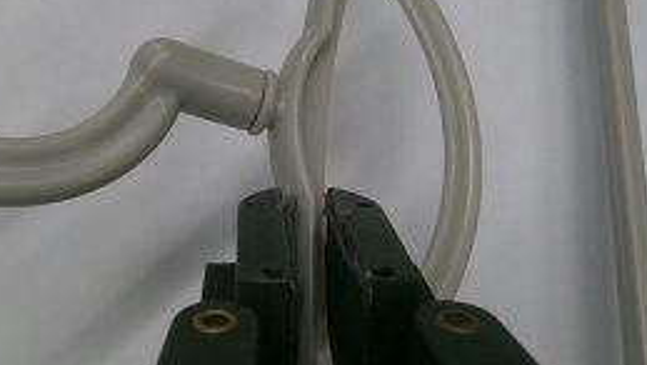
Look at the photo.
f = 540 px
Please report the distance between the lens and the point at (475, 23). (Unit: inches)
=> Maybe 7.2 inches.
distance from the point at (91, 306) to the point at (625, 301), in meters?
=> I get 0.145 meters.
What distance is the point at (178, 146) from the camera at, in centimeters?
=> Depth: 15.8 centimeters.
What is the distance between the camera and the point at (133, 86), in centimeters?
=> Roughly 8.7 centimeters.
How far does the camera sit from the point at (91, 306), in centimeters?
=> Somewhere near 14.0 centimeters.
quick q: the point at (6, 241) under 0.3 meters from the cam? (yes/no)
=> Yes
